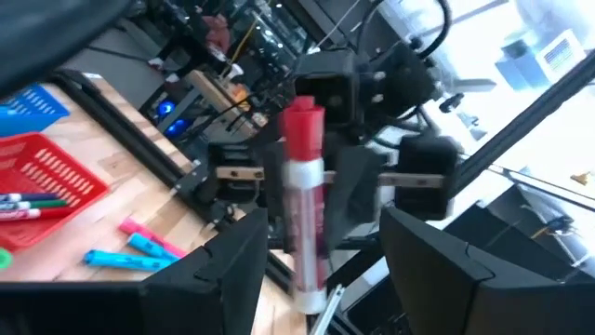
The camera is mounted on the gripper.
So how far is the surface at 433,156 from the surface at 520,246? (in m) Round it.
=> 2.56 metres.
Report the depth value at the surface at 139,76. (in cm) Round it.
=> 349 centimetres.
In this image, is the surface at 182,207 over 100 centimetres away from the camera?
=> No.
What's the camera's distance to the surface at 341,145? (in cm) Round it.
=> 22 centimetres.
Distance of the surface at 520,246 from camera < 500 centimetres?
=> Yes.
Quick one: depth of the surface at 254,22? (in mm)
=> 4112 millimetres.
